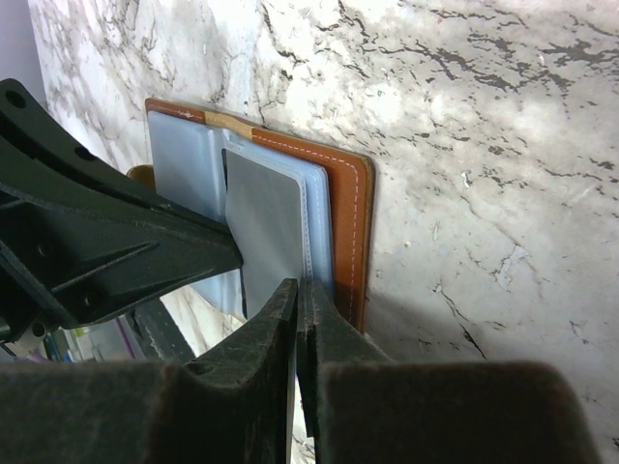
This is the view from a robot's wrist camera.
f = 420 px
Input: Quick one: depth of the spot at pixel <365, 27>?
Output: 11.2 centimetres
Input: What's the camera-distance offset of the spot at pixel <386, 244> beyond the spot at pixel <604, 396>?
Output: 4.1 centimetres
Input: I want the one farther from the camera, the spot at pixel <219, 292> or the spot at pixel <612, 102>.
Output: the spot at pixel <219, 292>
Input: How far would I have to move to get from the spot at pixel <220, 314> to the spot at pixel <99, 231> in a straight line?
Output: 10.0 centimetres
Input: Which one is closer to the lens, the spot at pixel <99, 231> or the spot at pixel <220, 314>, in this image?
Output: the spot at pixel <99, 231>
